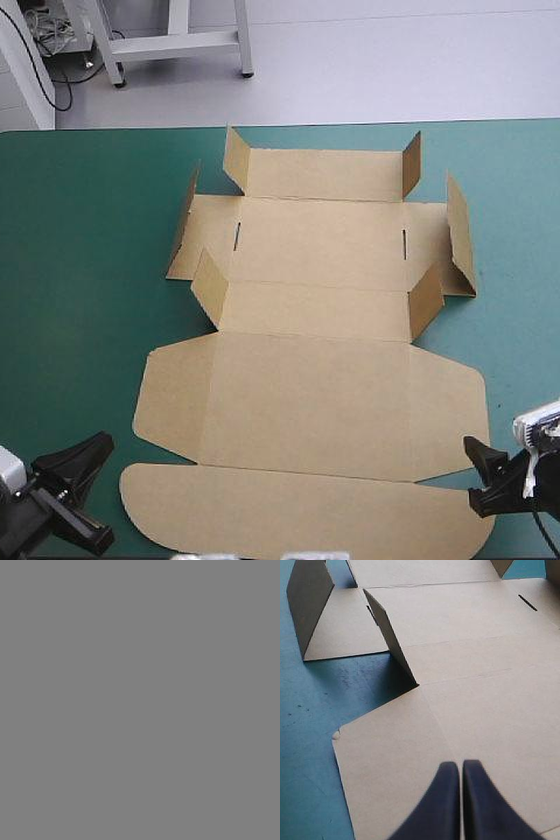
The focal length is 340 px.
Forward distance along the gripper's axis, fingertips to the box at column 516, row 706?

11 inches.

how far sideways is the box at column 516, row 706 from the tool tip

Right 3 inches.

